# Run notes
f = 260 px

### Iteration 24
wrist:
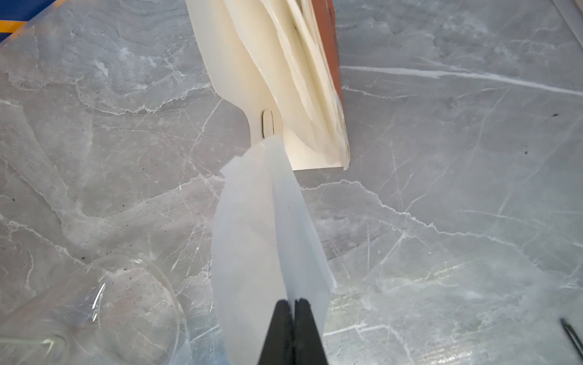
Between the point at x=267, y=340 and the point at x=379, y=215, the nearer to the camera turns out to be the point at x=267, y=340.

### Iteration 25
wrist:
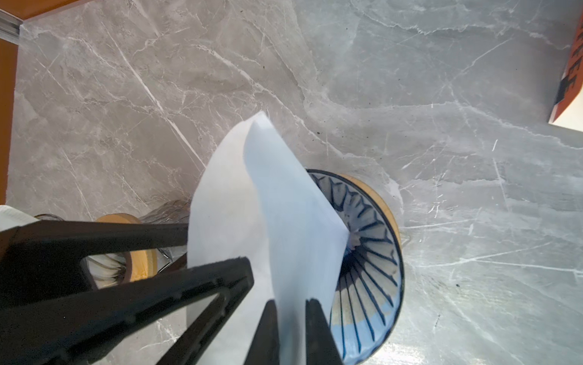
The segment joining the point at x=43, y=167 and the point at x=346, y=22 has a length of 58.6 centimeters.
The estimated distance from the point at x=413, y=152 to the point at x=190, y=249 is 24.5 centimeters.
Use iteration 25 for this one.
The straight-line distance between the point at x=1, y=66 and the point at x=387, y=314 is 84.9 centimeters.
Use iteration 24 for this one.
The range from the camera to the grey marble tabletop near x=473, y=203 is 18.7 centimeters.
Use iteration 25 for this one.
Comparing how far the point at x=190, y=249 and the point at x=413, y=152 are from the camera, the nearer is the point at x=190, y=249.
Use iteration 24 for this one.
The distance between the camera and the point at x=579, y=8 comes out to 17.3 centimeters.
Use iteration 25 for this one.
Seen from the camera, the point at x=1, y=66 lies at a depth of 55.2 centimeters.
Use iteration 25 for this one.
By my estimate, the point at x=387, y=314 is 12.5 centimeters from the camera.
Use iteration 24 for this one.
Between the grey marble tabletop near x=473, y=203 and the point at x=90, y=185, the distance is 35.6 centimeters.
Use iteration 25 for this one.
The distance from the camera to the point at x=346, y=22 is 30.7 centimeters.
